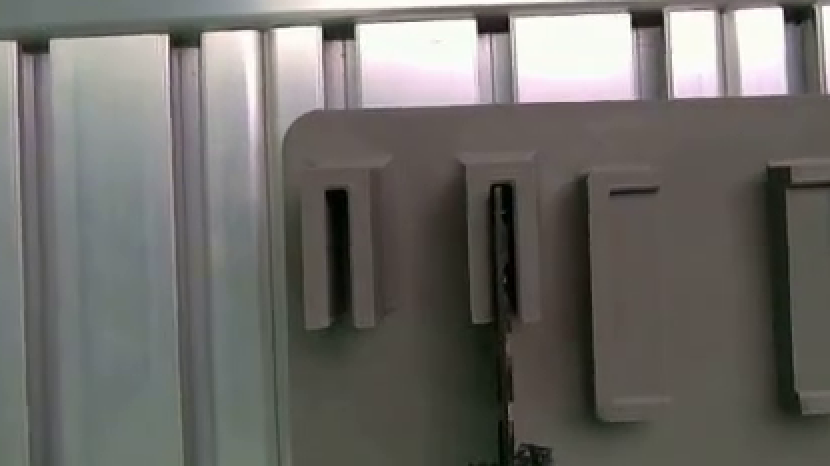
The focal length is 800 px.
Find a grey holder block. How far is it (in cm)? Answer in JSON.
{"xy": [817, 195], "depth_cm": 18.7}
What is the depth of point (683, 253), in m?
0.196
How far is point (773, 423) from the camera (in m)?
0.195
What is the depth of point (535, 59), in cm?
20.3
